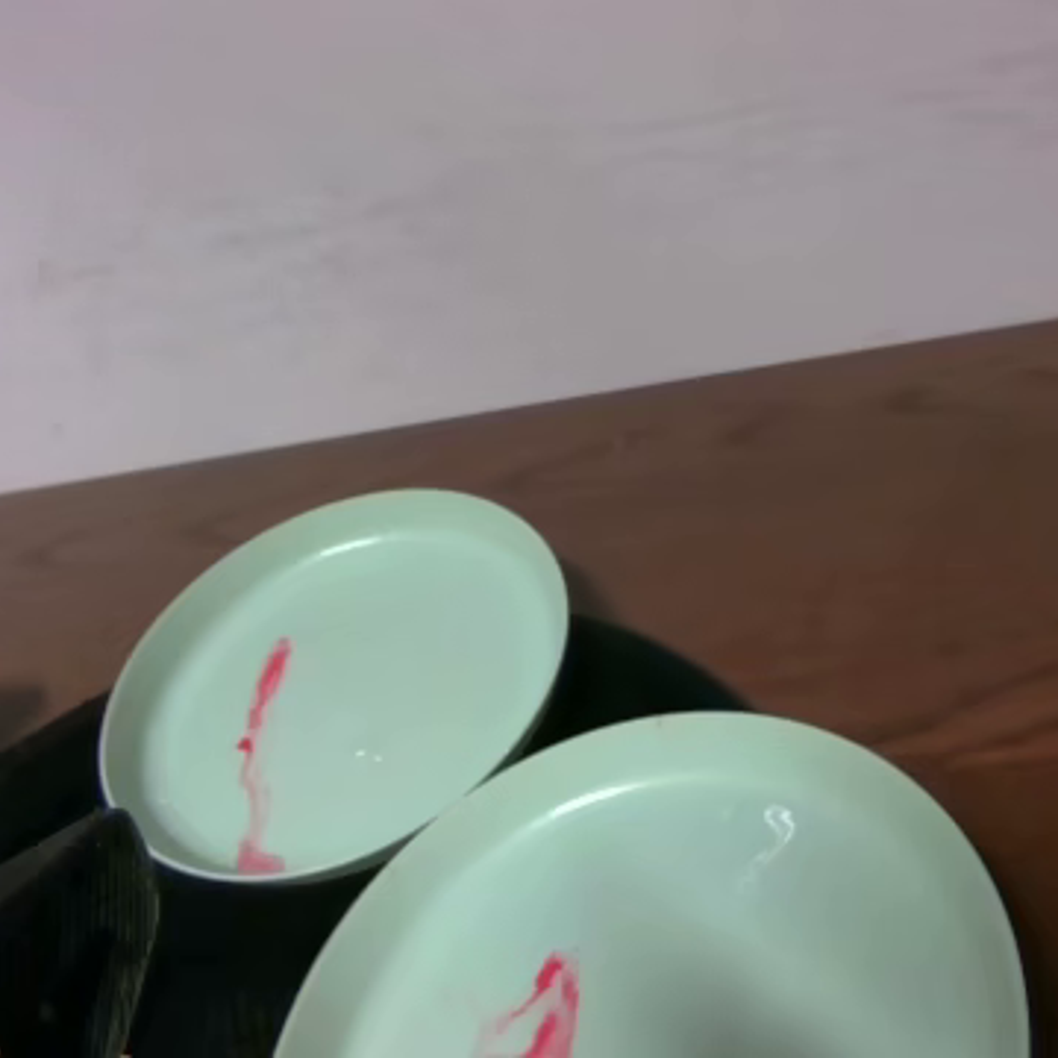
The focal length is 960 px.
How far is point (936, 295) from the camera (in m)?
0.584
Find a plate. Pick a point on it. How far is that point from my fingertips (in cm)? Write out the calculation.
Where the fingertips would meet: at (592, 875), depth ≈ 9.5 cm
Plate: at (703, 891), depth ≈ 27.2 cm
Ahead = object depth − fingertip depth = 27.2 − 9.5 = 17.7 cm
Right of the fingertips ≈ 3.2 cm
Down from the fingertips ≈ 7.0 cm
Distance = √(ahead² + right² + down²) = √(17.7² + 3.2² + 7.0²) = 19.3 cm
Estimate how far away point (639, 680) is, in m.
0.355
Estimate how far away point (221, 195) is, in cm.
55.4
